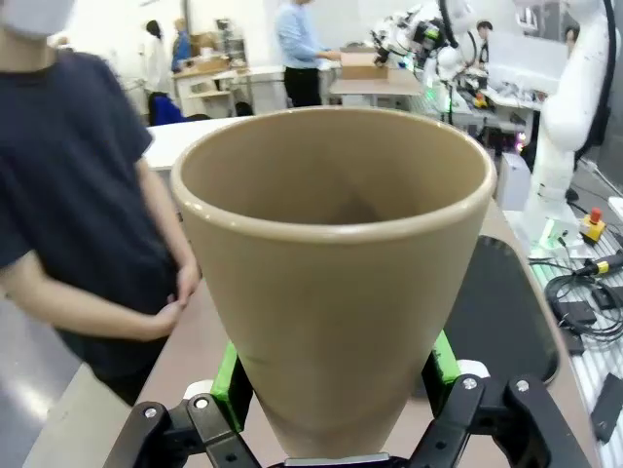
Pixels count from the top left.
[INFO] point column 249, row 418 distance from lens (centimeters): 38.1
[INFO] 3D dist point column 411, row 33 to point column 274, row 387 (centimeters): 97.1
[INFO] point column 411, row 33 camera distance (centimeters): 81.1
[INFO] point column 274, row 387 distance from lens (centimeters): 9.5
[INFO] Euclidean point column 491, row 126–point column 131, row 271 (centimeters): 220.2
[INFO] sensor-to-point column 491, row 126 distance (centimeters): 199.6
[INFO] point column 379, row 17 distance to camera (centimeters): 394.1
